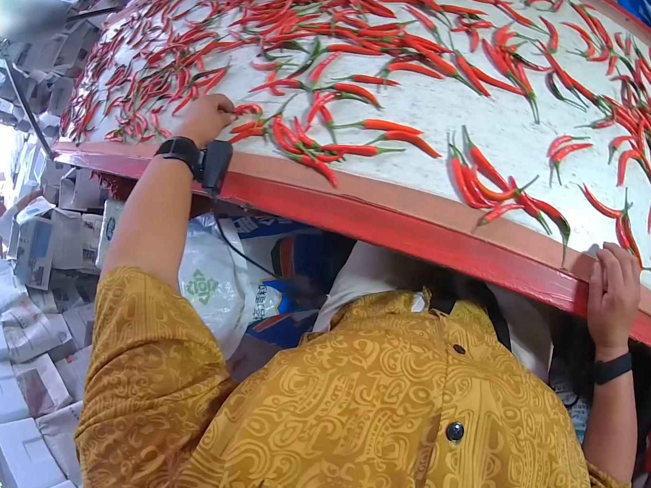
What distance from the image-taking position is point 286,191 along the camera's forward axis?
0.39 metres

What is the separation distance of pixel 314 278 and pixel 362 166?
51.2cm

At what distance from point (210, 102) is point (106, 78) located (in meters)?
0.69

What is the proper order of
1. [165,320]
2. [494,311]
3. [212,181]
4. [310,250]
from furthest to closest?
[310,250] → [494,311] → [212,181] → [165,320]

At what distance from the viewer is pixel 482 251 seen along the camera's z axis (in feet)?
1.00

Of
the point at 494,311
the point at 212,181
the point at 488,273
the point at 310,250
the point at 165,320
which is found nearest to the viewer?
the point at 165,320

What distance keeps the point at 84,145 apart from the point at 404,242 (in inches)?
35.13

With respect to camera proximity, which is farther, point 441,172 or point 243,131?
point 243,131

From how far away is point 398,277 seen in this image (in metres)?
0.46

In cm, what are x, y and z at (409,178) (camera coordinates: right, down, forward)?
(10.6, -8.3, 35.6)

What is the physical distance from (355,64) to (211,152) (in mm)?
248

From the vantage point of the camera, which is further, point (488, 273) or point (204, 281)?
point (204, 281)

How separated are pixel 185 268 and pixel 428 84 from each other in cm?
45.9

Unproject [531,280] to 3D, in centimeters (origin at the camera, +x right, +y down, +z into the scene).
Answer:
(24.3, 3.8, 28.5)

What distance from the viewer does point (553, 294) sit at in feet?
0.91

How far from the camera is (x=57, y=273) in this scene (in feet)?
4.28

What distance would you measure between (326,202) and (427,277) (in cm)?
20.9

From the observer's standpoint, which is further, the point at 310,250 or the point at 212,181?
the point at 310,250

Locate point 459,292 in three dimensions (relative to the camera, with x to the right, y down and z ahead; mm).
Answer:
(199, 69, 403)

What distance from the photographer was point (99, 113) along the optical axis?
0.60m

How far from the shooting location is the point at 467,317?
352 mm

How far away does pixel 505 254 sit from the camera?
297 millimetres

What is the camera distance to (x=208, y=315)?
0.45 m
